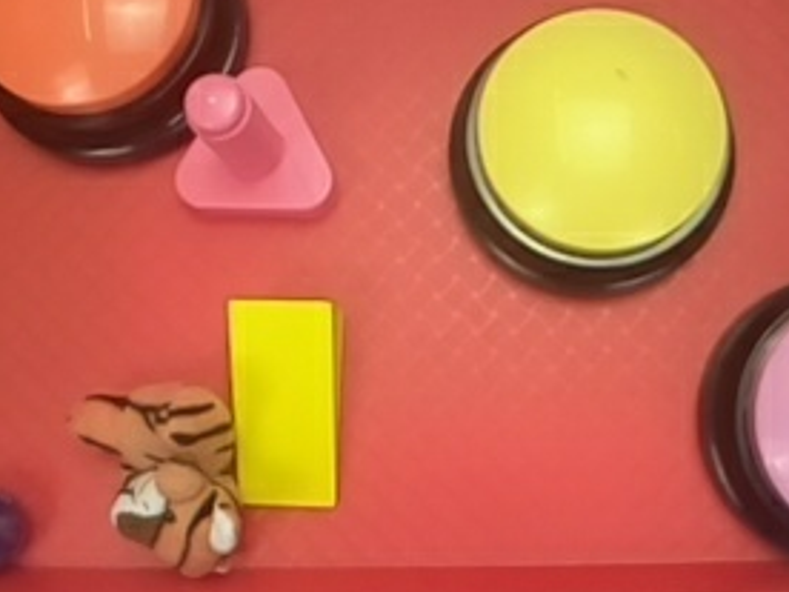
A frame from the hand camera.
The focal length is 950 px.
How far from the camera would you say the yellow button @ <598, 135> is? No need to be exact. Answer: 26cm
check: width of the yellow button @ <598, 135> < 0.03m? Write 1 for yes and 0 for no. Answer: 0
